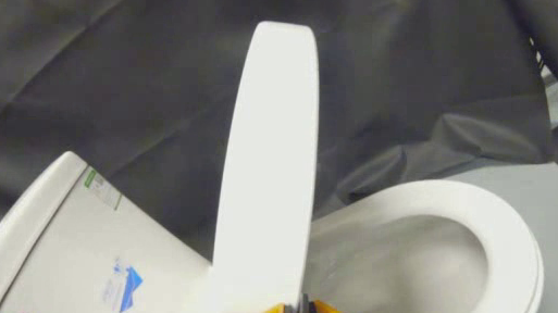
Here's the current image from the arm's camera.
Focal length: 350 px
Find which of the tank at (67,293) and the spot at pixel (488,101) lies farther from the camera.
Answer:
spot at pixel (488,101)
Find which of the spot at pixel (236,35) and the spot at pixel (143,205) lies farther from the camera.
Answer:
spot at pixel (143,205)
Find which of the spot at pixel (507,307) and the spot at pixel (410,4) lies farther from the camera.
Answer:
spot at pixel (410,4)
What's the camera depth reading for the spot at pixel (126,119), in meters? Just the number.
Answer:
0.928
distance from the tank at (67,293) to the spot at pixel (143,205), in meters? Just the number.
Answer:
0.805
